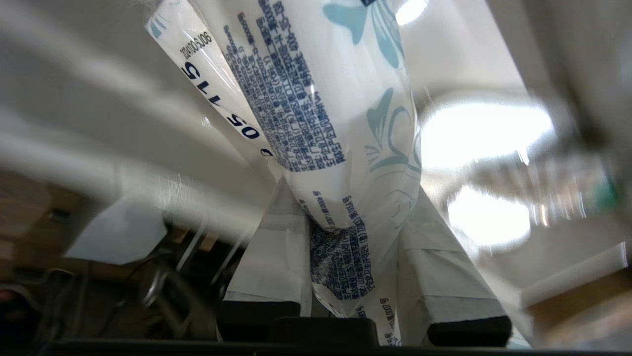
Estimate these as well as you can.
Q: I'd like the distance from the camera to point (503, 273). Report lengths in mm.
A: The z-distance from the camera to point (503, 273) is 775 mm.
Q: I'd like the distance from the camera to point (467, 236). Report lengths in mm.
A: The z-distance from the camera to point (467, 236) is 669 mm.
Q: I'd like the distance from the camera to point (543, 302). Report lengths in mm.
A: The z-distance from the camera to point (543, 302) is 720 mm.
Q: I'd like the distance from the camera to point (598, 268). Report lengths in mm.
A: The z-distance from the camera to point (598, 268) is 662 mm.
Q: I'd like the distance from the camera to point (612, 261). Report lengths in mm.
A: The z-distance from the camera to point (612, 261) is 646 mm.
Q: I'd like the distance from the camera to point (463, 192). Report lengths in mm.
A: The z-distance from the camera to point (463, 192) is 605 mm.
